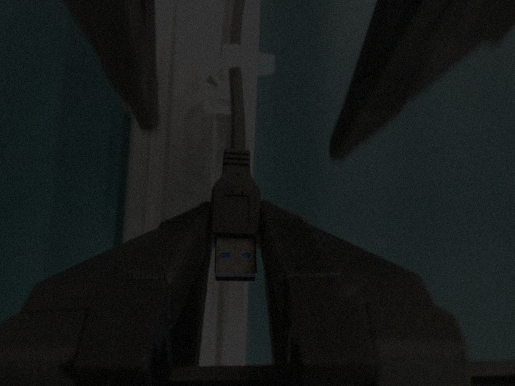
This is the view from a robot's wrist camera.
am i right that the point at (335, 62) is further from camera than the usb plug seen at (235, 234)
Yes.
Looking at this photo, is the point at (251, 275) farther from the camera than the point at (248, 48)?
No.
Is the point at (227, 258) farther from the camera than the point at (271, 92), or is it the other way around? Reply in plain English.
The point at (271, 92), I'd say.
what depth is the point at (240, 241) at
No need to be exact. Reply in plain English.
It's about 155 mm away.
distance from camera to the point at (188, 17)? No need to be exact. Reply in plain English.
About 259 mm from the camera.
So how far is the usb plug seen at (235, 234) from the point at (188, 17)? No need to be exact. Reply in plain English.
About 148 mm apart.
